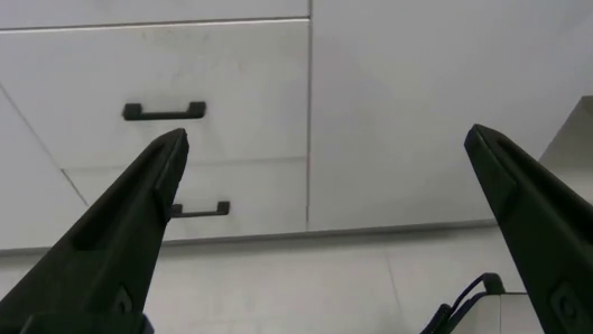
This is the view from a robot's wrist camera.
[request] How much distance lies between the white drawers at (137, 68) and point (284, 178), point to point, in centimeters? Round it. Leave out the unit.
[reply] 26
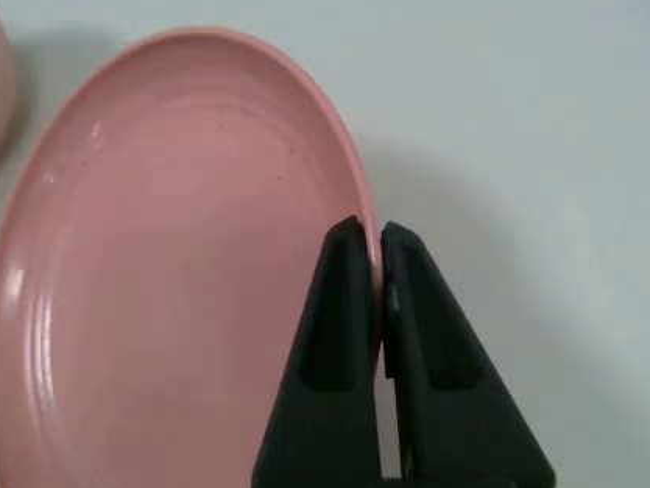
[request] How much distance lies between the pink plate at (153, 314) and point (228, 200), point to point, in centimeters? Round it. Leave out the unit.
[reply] 4
